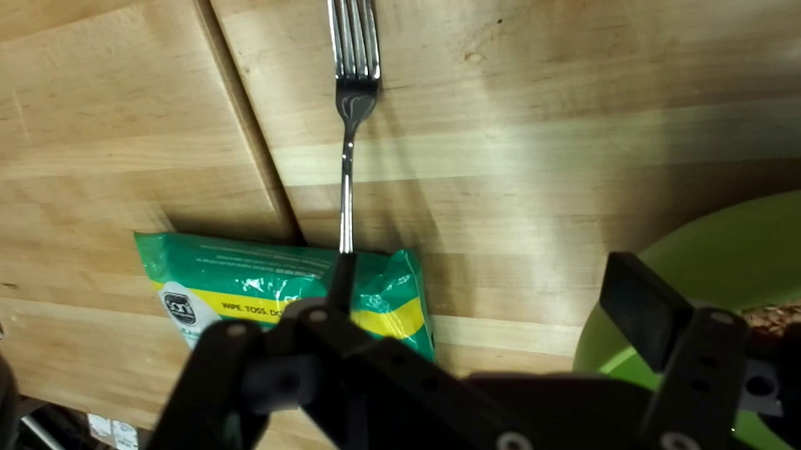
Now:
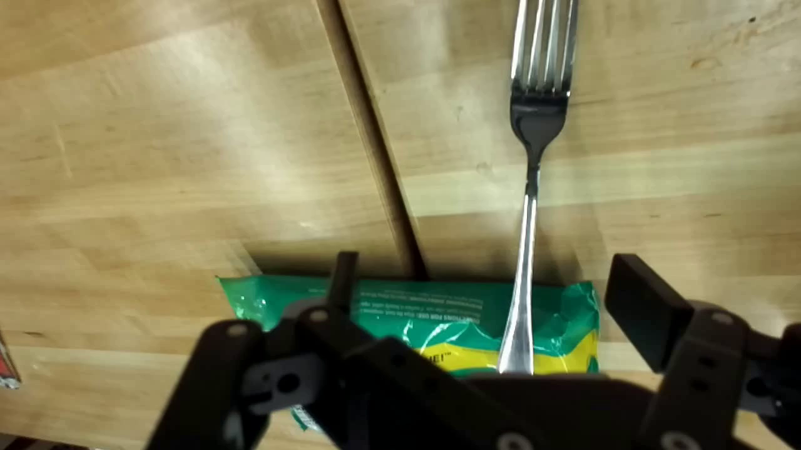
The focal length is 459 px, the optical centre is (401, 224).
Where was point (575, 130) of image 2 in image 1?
[391, 111]
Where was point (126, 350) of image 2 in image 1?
[80, 305]
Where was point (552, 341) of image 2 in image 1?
[373, 297]
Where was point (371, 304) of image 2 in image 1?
[243, 260]
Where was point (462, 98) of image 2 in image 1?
[305, 79]
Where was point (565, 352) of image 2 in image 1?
[388, 309]
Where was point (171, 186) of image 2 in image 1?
[102, 149]
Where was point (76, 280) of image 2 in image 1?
[38, 234]
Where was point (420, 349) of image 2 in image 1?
[278, 301]
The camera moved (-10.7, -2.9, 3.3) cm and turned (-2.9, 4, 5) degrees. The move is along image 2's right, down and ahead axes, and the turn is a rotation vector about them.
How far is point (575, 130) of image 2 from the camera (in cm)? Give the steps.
Match in image 1: (391, 111)
Lens distortion: small
Without the rotation = (391, 111) rotated by (2.9, -4, -5) degrees = (347, 88)
Disparity in x = 347 - 575 = -228 px
Pixels from centre = 347 - 401 = -54 px
Depth = (focal length * move right - pixels from centre * move ahead) / disparity = (459 * (-10.7) - (-54) * 3.3) / (-228) = (-4911.3 - (-178.2)) / (-228) = -4733.1 / (-228) = 20.8 cm
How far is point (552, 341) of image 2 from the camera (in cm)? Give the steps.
Match in image 1: (373, 297)
Lens distortion: small
Without the rotation = (373, 297) rotated by (2.9, -4, -5) degrees = (346, 277)
Disparity in x = 346 - 552 = -206 px
Pixels from centre = 346 - 401 = -55 px
Depth = (focal length * move right - pixels from centre * move ahead) / disparity = (459 * (-10.7) - (-55) * 3.3) / (-206) = (-4911.3 - (-181.5)) / (-206) = -4729.8 / (-206) = 23.0 cm
